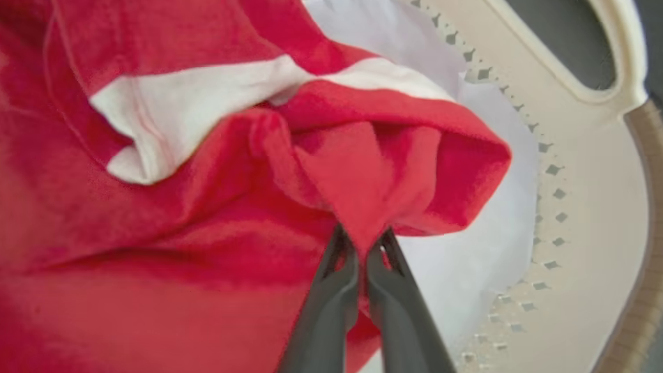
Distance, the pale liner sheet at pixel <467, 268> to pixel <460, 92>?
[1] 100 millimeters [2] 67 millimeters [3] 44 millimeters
[1]
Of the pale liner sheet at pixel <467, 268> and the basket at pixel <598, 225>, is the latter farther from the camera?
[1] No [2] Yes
[1]
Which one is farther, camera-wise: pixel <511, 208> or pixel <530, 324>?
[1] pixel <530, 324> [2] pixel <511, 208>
[2]
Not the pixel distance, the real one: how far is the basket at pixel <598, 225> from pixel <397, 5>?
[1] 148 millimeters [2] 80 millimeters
[1]
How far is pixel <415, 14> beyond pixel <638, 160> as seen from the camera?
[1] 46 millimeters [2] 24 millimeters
[1]
